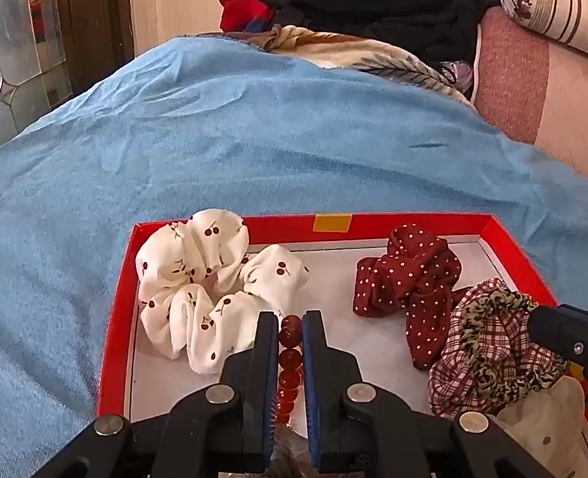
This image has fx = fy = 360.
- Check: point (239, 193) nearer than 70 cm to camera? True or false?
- True.
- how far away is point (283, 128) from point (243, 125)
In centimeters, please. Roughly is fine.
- It comes to 4 cm.
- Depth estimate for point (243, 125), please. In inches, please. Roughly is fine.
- Approximately 15 in.
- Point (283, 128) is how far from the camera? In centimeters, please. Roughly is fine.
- I'd say 38 cm.
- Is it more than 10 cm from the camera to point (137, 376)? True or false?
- True.
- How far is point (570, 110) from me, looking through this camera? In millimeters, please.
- I'd say 414 mm.
